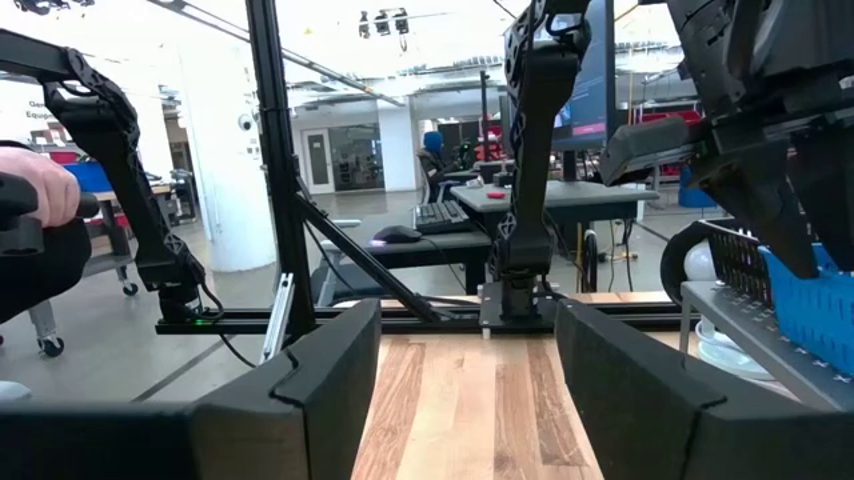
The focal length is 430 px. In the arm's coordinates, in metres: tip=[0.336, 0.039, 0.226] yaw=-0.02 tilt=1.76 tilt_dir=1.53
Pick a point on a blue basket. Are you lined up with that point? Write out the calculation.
Blue basket: pixel (814, 302)
Spot straight below the gripper: below the picture
Offset right in the picture ≈ 0.187 m
Offset up in the picture ≈ 0.109 m
Picture right, in the arm's axes = (cos(yaw), sin(yaw)) = (cos(-0.02), sin(-0.02)) = (1.000, -0.020)
Picture up, in the arm's axes = (-sin(yaw), cos(yaw)) = (0.020, 1.000)
Move = offset right × picture right + offset up × picture up = 0.187 × (1.000, -0.020) + 0.109 × (0.020, 1.000) = (0.189, 0.105) m
New position = tip + move = (0.336, 0.039) + (0.189, 0.105) = (0.525, 0.144) m
Length of the move = √(0.189² + 0.105²) = 0.216 m
Lined up (within 0.02 m)? 0.216 ≥ 0.02, so no
